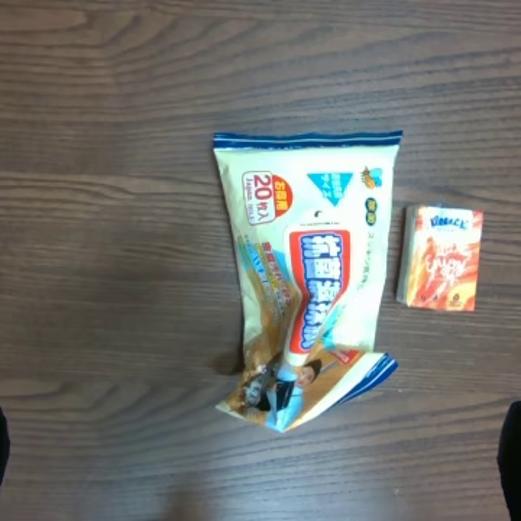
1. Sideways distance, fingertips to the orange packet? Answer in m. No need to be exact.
It's 0.14 meters to the right.
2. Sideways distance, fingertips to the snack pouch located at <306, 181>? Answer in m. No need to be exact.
It's 0.04 meters to the right.
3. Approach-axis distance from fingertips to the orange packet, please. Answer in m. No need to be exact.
0.23 meters in the pointing direction.
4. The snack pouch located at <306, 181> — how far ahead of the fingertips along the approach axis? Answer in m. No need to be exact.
Roughly 0.25 meters.
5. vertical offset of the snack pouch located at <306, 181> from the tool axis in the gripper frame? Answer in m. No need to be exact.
Move 0.02 meters down.
